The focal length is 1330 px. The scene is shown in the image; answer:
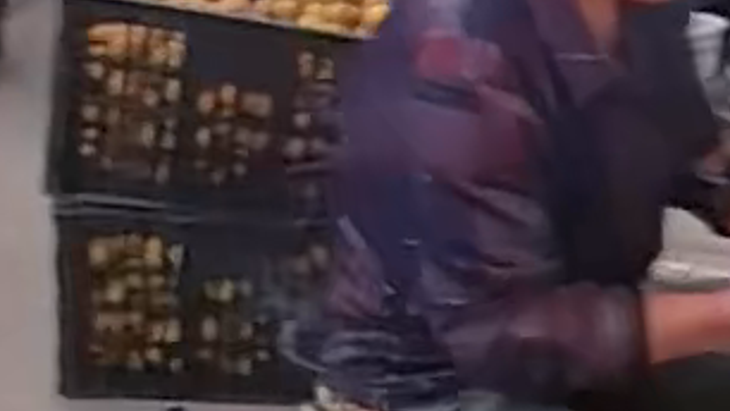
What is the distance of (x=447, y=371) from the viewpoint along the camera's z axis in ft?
3.732

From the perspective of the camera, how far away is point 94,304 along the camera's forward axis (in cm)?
169.6

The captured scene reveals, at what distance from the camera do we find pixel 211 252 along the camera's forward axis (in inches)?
64.73

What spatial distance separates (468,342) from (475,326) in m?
0.022

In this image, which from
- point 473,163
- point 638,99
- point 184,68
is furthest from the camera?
point 184,68

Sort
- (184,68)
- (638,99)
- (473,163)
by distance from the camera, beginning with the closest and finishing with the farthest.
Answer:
(473,163) < (638,99) < (184,68)

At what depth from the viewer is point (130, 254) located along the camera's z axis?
1651 millimetres

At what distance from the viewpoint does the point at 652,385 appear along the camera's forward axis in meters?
1.312

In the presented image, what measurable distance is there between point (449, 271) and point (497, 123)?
13.0 centimetres

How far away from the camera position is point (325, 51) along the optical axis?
1.549 m

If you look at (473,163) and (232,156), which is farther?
(232,156)

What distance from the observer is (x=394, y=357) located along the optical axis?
1.158 meters

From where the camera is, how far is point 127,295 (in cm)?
168.6

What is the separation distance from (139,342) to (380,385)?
64.1cm

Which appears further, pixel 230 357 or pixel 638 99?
pixel 230 357

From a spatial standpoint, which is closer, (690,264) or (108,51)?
(690,264)

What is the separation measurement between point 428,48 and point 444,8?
0.108ft

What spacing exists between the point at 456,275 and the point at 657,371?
1.165 feet

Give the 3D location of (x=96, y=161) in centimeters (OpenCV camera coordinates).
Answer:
(-33.4, -5.5, 164.7)

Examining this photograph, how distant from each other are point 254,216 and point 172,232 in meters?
0.108

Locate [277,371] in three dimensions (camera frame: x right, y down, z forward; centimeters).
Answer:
(-11.1, 21.1, 169.7)

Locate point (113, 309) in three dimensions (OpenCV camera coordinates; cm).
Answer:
(-32.3, 13.3, 170.1)

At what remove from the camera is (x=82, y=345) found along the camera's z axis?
1.737 m
